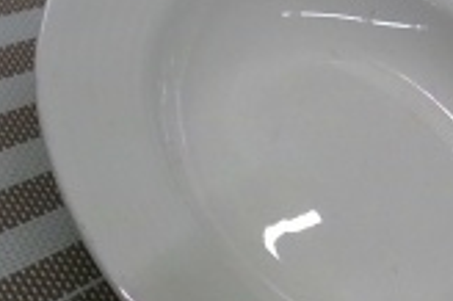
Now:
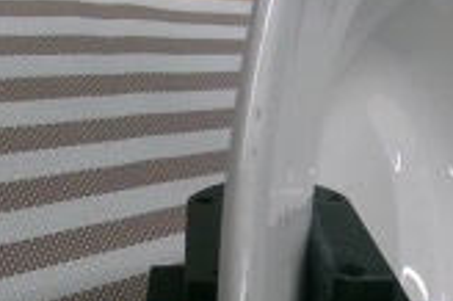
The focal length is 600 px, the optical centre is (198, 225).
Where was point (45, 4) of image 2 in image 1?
out of view
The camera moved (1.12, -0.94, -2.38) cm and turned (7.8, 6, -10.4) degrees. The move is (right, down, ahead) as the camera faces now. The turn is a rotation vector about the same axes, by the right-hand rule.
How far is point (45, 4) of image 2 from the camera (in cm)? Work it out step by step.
In image 1: out of view, so can't triangulate
Estimated depth: about 26.3 cm
